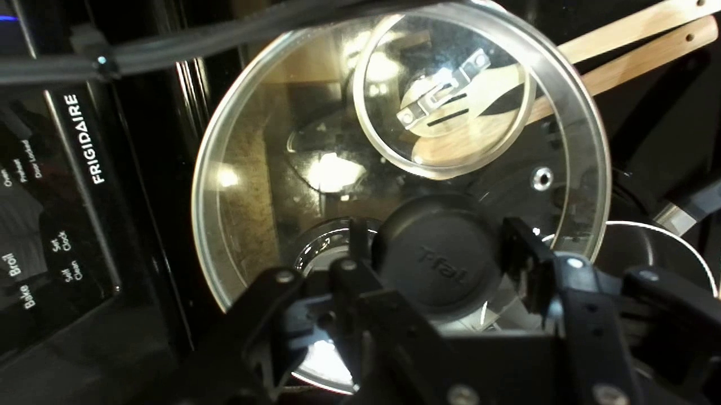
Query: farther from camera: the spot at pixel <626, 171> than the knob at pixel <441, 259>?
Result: yep
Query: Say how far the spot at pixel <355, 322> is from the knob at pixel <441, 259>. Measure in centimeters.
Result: 5.2 cm
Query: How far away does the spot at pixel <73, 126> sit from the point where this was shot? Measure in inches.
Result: 11.1 in or so.
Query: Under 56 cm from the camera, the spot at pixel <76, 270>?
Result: yep
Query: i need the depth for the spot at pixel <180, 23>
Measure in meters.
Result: I'd say 0.407 m.
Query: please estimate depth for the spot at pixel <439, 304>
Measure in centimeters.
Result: The camera is 14.6 cm from the spot at pixel <439, 304>.
